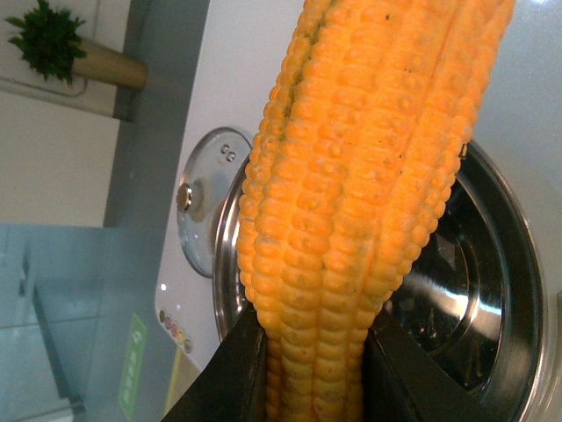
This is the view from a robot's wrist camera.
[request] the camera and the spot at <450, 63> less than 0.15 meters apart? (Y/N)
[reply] Y
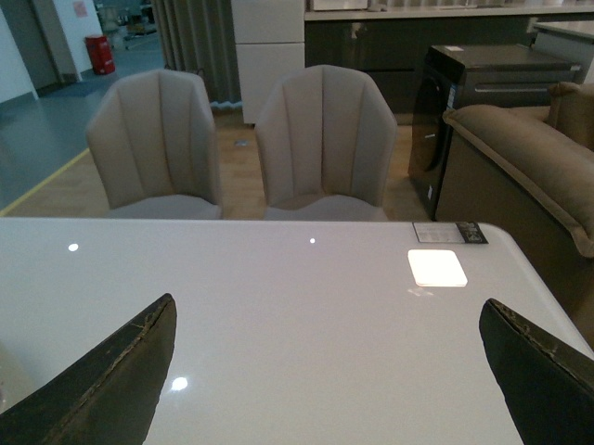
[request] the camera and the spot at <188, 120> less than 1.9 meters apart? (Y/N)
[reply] Y
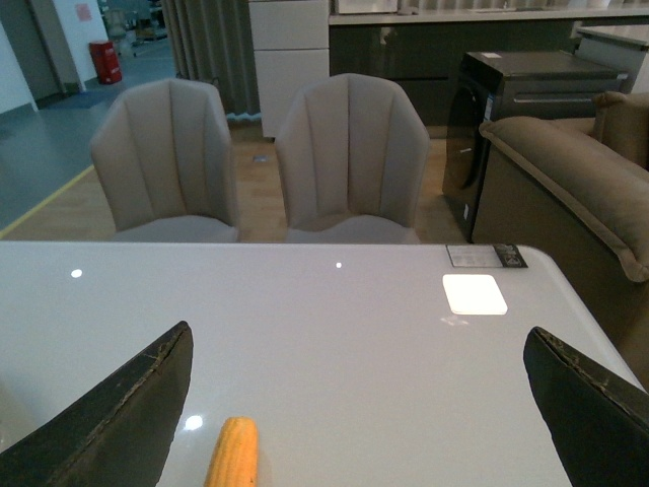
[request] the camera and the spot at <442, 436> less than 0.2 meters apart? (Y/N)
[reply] N
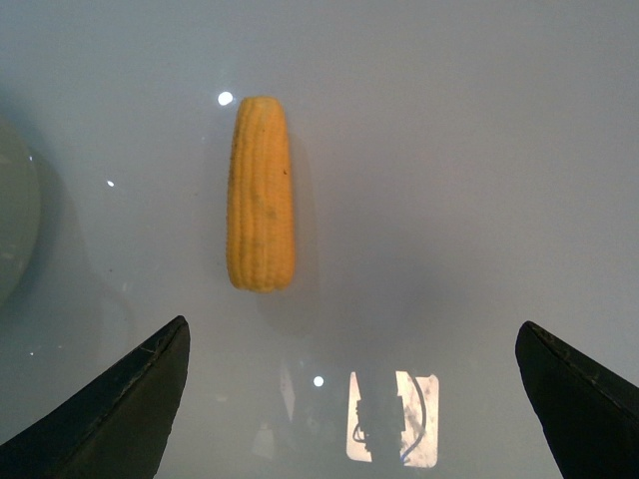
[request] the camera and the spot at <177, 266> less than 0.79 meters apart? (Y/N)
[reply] Y
